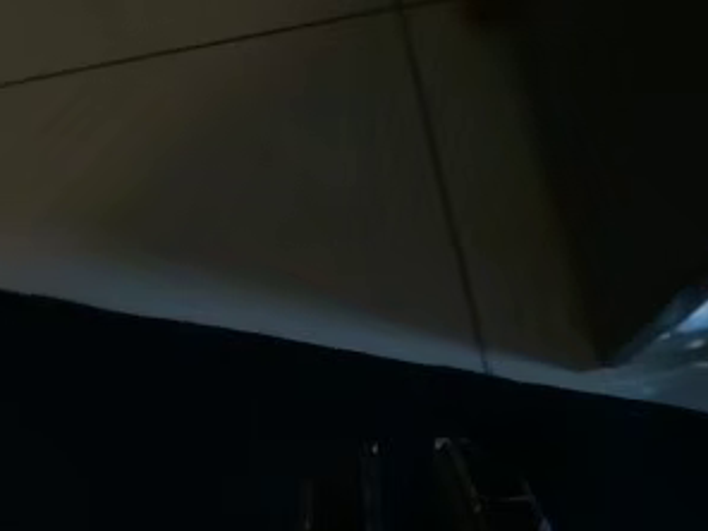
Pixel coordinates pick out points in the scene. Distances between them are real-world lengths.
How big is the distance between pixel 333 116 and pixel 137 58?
18.3 centimetres

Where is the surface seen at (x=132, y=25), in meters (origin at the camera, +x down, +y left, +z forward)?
(-0.212, 0.196, 0.872)

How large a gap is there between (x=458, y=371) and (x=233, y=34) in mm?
366

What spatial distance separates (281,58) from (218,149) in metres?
0.100

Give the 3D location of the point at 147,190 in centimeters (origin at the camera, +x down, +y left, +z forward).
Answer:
(-6.2, 17.5, 82.1)

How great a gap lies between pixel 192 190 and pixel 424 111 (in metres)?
0.209

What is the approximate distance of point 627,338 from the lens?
659 mm

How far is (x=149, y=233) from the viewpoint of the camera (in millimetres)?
806

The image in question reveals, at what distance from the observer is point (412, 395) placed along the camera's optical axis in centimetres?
72.7

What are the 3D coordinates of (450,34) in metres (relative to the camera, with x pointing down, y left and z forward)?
(-0.200, -0.085, 0.860)

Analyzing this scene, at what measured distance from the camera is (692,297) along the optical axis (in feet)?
1.764

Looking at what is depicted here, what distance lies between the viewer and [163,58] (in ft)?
2.826

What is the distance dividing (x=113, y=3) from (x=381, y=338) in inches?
15.53

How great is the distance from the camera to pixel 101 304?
783mm

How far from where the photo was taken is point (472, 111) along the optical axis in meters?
0.836

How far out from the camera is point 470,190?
2.653 ft

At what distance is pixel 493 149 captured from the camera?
0.821 metres

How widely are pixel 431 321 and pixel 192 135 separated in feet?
0.870
